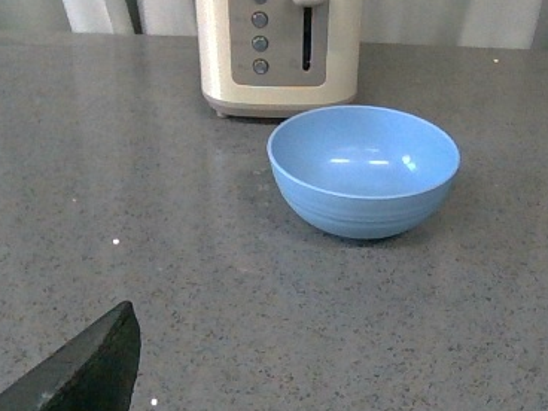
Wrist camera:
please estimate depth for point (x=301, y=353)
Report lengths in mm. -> About 333 mm from the camera.
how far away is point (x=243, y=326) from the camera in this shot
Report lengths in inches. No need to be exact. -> Somewhere near 14 in.
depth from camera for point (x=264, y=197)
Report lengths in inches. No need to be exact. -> Point (x=264, y=197) sits about 18 in away.
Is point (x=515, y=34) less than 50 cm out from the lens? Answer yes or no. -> No
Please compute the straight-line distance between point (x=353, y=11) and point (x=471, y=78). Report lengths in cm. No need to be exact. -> About 23 cm, straight-line.
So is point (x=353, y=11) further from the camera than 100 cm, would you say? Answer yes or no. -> No
